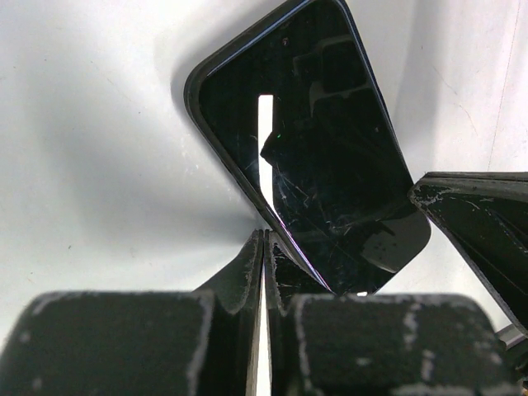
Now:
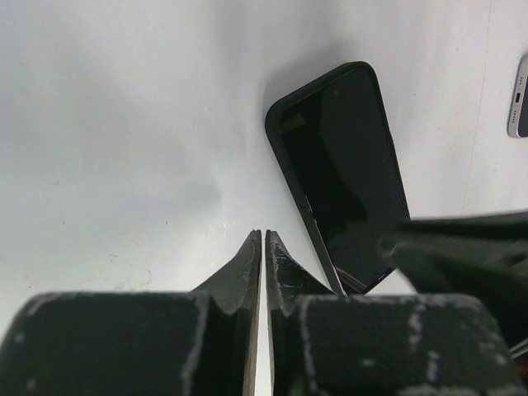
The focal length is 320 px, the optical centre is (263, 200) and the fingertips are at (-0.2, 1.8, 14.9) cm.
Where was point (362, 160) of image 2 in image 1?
[344, 134]
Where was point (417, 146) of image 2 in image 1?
[425, 116]
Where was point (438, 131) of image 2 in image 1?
[453, 95]
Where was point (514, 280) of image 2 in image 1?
out of view
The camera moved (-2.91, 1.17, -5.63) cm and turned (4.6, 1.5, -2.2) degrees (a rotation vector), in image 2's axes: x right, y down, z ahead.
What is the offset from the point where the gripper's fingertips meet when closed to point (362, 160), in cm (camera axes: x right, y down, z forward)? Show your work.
In image 1: (344, 134)
Lens distortion: small
With the camera's turn undone = (344, 134) rotated by (-4.6, -1.5, 2.2) degrees = (336, 164)
Disparity in x = 336 − 362 = -26 px
Pixels from centre = 336 − 263 = 73 px
Depth = (focal length × move right − pixels from centre × move ahead) / disparity = (320 × (-2.91) − 73 × (-5.63)) / (-26) = (-931.2 − (-410.99)) / (-26) = -520.21 / (-26) = 20.0 cm
Right of the camera = (x − centre x) × depth / focal length = (362 − 263) × 20.0 / 320 = 6.2 cm
Down from the camera = (y − centre y) × depth / focal length = (160 − 200) × 20.0 / 320 = -2.5 cm
From the fingertips = (right, down, depth) − fingertips = (6.2, -2.5, 20.0) − (-0.2, 1.8, 14.9) = (6.4, -4.3, 5.1) cm
Is that point where the fingertips would close? no
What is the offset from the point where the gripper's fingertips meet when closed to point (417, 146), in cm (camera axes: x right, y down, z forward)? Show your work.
In image 1: (425, 116)
Lens distortion: small
With the camera's turn undone = (425, 116) rotated by (-4.6, -1.5, 2.2) degrees = (415, 150)
Disparity in y = 150 − 146 = 4 px, too small to triangulate
Depth ≈ 23.5 cm
Right of the camera = (x − centre x) × depth / focal length = (417 − 263) × 23.5 / 320 = 11.3 cm
Down from the camera = (y − centre y) × depth / focal length = (146 − 200) × 23.5 / 320 = -4.0 cm
From the fingertips = (right, down, depth) − fingertips = (11.3, -4.0, 23.5) − (-0.2, 1.8, 14.9) = (11.5, -5.8, 8.6) cm
Is that point where the fingertips would close? no
